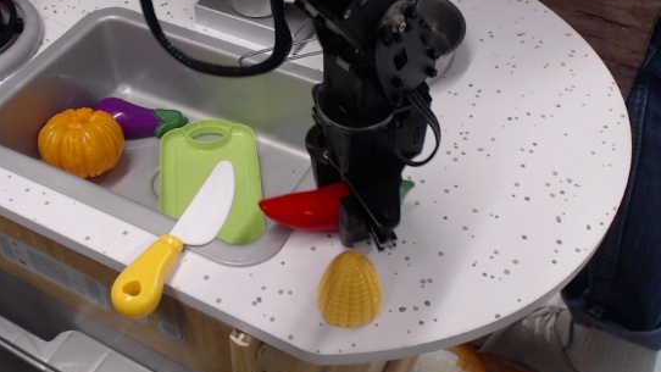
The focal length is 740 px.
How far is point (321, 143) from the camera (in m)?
0.43
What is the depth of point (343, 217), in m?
0.41
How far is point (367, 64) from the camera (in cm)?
33.3
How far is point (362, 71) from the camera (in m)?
0.33
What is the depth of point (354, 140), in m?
0.37
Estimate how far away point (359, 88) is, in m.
0.34
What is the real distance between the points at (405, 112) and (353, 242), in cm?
9.4
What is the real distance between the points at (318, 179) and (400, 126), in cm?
9.2
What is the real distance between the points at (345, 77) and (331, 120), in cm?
2.6
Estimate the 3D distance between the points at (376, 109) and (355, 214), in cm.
6.6
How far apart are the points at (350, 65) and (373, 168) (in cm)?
8.0
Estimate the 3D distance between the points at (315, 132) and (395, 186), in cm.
6.4
